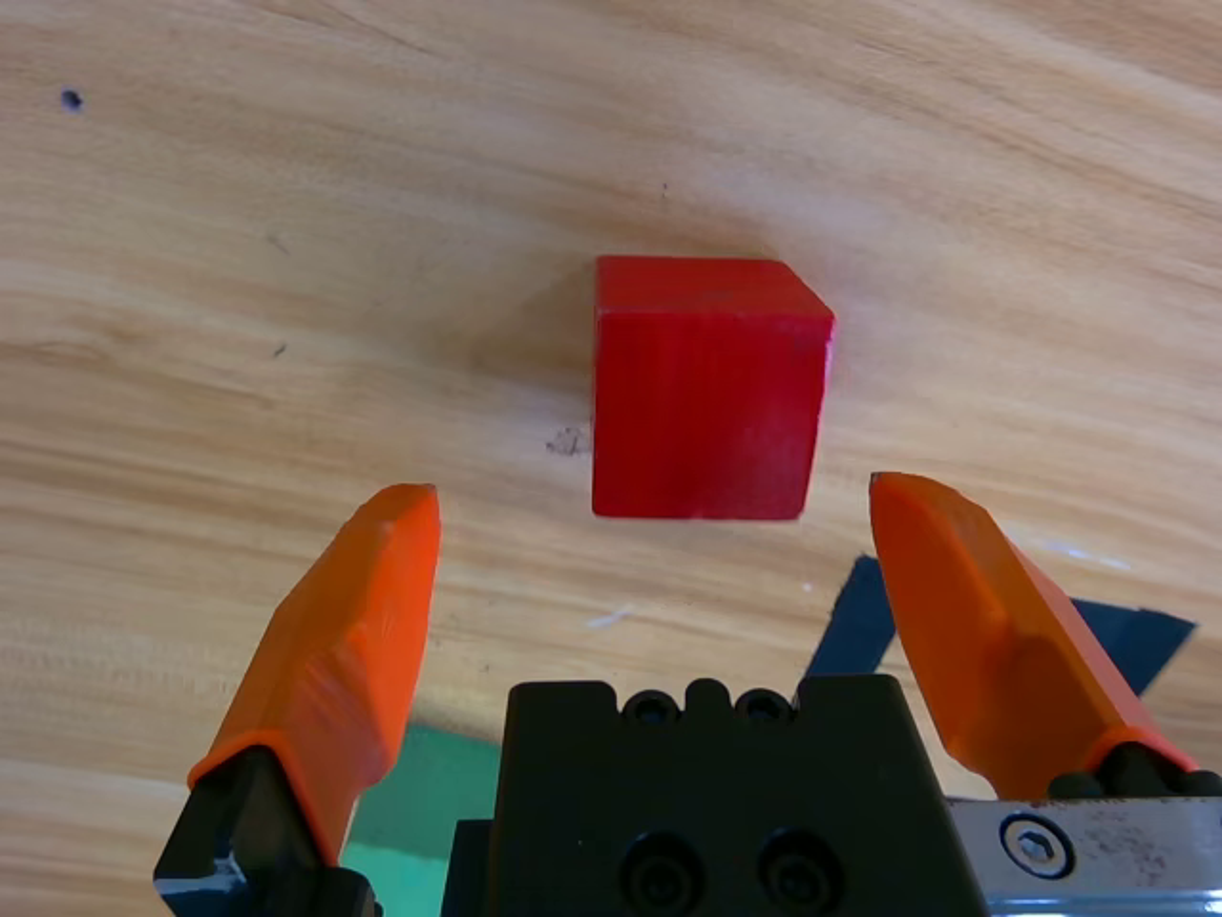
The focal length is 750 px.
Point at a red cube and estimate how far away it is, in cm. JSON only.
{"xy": [707, 392], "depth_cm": 12.9}
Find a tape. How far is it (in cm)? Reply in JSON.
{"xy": [860, 612], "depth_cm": 20.4}
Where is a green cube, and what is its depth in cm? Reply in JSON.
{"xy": [430, 784], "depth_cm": 20.7}
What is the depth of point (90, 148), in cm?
14.6
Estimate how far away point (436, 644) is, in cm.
20.7
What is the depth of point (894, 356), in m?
0.169
